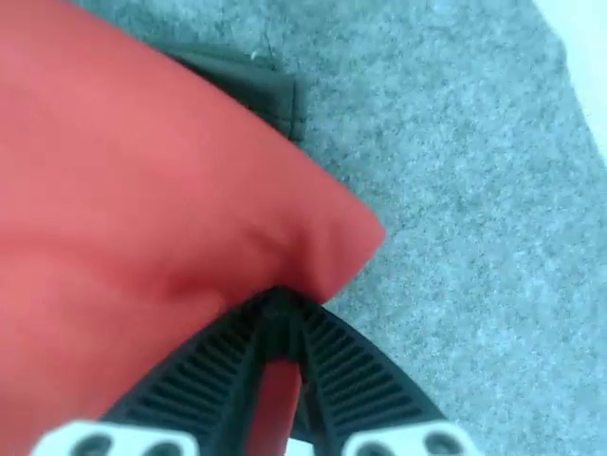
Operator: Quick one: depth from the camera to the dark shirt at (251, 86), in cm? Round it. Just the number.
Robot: 14
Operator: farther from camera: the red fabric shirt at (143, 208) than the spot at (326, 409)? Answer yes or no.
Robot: Yes.
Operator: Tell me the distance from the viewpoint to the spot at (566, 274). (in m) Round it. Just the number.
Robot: 0.19
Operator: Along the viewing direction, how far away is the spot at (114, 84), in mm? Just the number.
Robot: 123
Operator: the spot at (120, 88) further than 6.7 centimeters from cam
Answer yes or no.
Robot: Yes.
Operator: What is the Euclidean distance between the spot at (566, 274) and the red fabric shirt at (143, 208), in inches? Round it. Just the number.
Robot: 7
